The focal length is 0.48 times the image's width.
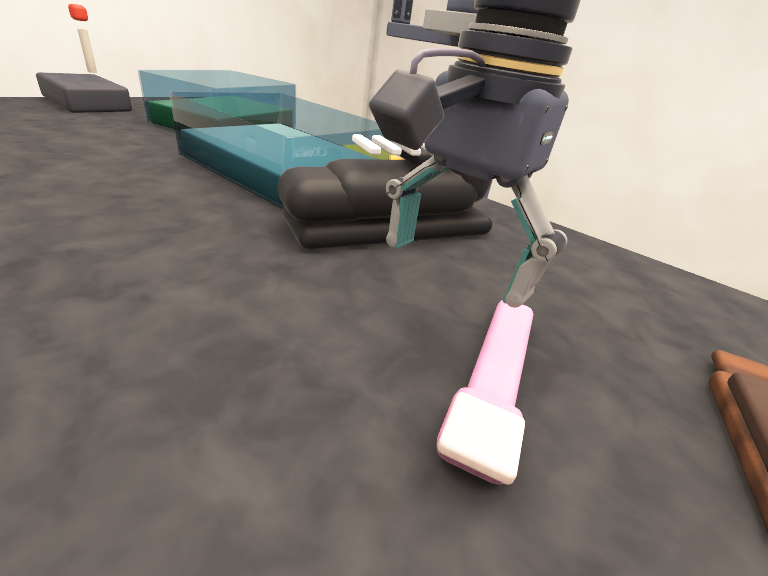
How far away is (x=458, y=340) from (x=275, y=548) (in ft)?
0.696

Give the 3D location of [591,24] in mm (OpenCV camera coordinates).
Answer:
(1007, -1278, 1868)

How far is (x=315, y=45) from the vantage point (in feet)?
7.601

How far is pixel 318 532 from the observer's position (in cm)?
19.7

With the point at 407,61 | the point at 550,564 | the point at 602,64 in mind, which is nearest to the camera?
the point at 550,564

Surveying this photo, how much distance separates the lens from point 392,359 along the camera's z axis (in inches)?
12.28

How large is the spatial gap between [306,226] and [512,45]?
28.8 cm

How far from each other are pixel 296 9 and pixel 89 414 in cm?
251.0

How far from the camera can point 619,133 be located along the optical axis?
194.7 centimetres

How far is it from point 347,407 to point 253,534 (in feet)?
0.305

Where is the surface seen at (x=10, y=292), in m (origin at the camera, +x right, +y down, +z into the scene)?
(-0.307, 0.004, 0.316)

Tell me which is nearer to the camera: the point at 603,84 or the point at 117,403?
the point at 117,403

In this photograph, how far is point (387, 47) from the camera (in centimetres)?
259.7

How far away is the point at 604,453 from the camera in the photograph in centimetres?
26.3

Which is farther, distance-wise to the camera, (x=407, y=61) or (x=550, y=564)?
(x=407, y=61)

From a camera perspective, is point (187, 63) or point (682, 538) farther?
point (187, 63)

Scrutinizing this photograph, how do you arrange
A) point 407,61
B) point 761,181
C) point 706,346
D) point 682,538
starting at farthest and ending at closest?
1. point 407,61
2. point 761,181
3. point 706,346
4. point 682,538

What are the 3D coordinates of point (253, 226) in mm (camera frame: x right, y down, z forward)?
(-161, -76, 476)

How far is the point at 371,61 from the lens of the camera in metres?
2.709

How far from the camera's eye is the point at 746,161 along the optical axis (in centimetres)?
169.1

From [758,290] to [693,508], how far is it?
2.232 metres

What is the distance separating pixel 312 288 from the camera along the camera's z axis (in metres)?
0.381

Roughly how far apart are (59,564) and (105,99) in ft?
3.112
